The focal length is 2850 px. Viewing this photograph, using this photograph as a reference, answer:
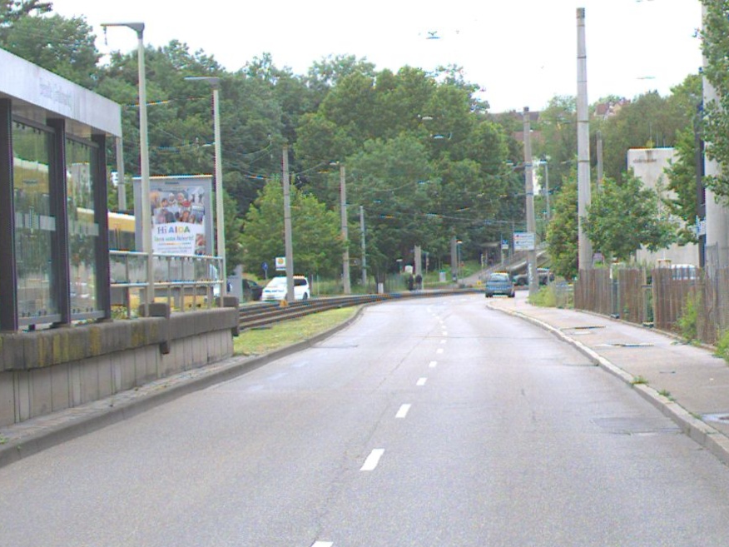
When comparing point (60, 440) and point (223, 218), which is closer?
point (60, 440)

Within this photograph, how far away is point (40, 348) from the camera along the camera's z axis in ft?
90.6

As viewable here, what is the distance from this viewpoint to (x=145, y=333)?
1397 inches

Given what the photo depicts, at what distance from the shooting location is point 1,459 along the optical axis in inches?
914

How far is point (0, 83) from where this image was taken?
26411 mm

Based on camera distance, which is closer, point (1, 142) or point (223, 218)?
point (1, 142)

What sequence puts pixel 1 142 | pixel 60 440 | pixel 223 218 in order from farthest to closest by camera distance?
pixel 223 218
pixel 1 142
pixel 60 440

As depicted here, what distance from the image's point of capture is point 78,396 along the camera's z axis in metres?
30.6

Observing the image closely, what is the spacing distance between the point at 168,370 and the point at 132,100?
4917mm

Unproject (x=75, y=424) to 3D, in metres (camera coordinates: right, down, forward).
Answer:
(-2.85, 1.48, 28.32)

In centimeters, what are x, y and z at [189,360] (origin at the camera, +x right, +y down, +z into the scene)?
(-250, 123, 4095)

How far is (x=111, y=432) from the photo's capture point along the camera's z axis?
29.0 metres

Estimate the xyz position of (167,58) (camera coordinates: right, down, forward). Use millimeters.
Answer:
(-2784, -3026, 40769)

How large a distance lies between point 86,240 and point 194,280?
10895mm

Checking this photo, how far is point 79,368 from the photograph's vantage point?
30815 millimetres

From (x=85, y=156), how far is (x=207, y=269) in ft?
41.8

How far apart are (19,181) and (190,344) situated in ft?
40.1

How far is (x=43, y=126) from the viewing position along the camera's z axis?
2994 centimetres

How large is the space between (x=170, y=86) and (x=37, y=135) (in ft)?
39.5

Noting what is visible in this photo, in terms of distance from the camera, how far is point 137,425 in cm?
3082

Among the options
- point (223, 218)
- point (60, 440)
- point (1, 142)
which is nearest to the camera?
point (60, 440)

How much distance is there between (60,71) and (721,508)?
11.7 meters
